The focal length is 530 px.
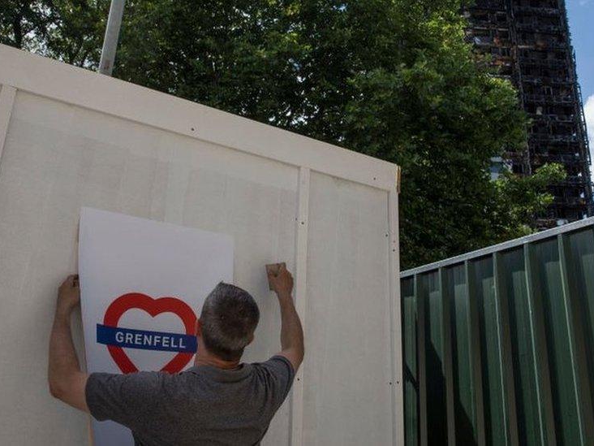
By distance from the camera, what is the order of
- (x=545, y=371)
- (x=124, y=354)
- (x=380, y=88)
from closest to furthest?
(x=124, y=354), (x=545, y=371), (x=380, y=88)

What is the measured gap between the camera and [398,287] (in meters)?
2.95

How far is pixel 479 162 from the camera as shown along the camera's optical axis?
9.86m

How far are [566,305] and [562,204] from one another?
5110 cm

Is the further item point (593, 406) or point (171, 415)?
point (593, 406)

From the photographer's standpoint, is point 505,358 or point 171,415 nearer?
point 171,415

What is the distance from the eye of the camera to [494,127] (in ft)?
32.4

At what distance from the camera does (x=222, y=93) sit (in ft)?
31.7

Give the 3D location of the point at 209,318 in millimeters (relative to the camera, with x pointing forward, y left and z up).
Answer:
(1875, 306, -336)

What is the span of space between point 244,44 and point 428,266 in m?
6.44

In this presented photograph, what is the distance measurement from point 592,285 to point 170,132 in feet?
8.41

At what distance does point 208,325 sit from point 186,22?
32.3ft

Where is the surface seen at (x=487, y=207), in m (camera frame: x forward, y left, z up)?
(10.52, -3.80, 0.31)

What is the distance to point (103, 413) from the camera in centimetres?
173

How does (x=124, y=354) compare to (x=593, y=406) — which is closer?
(x=124, y=354)

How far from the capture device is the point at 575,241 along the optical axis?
3299 mm

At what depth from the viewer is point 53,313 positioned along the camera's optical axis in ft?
6.69

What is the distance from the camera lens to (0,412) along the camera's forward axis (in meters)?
1.88

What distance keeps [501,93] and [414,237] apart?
3.19 meters

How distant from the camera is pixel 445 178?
32.4ft

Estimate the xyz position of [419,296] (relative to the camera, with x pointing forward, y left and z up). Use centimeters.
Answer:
(458, -107, -63)

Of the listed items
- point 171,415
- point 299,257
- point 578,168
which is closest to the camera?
point 171,415

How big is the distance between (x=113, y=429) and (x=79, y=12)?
10812 millimetres
